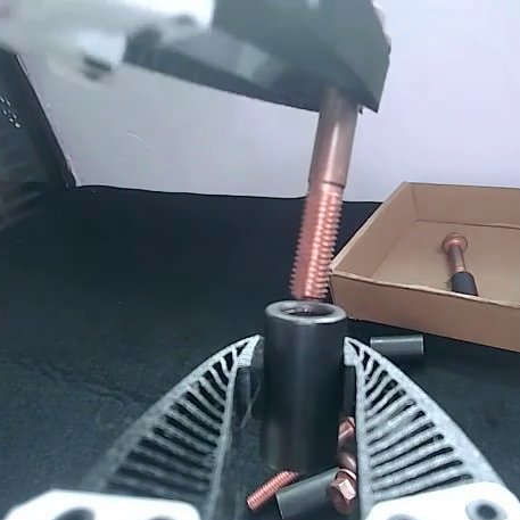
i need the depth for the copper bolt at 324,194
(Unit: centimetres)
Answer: The depth is 12 cm.
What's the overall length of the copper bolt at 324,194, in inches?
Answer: 2 in or so.
